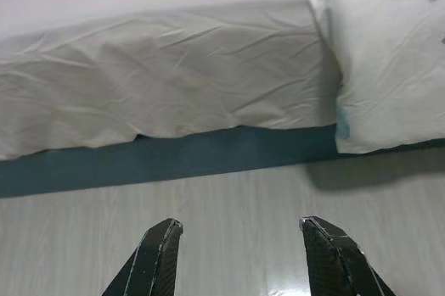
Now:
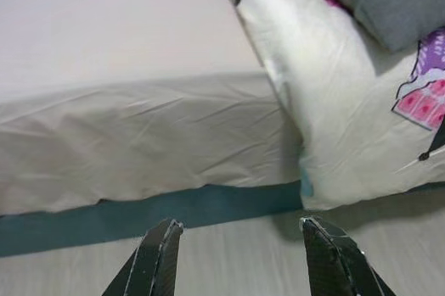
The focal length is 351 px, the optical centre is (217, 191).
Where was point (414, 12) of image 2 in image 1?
out of view
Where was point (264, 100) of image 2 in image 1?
[303, 30]
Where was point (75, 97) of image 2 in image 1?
[112, 25]
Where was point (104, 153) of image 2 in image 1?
[141, 86]
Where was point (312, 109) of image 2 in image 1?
[354, 40]
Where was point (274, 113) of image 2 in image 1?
[313, 45]
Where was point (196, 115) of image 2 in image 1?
[232, 47]
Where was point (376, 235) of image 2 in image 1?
[415, 188]
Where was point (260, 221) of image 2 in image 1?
[293, 169]
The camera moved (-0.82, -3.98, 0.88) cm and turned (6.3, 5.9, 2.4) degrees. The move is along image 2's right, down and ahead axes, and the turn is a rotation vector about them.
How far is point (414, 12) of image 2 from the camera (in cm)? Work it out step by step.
Match in image 1: out of view, so can't triangulate
Estimated depth ~ 42.8 cm
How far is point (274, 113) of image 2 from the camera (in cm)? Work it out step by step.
Match in image 1: (313, 45)
Lens distortion: small
With the camera's turn undone = (313, 45) rotated by (-6.3, -5.9, -2.4) degrees = (267, 88)
Shift in y = 88 - 113 = -25 px
Pixels from centre = 88 - 191 = -103 px
Depth = (focal length * move down - pixels from centre * move ahead) / shift = (351 * (-3.98) - (-103) * 0.88) / (-25) = (-1396.98 - (-90.64)) / (-25) = -1306.34 / (-25) = 52.3 cm
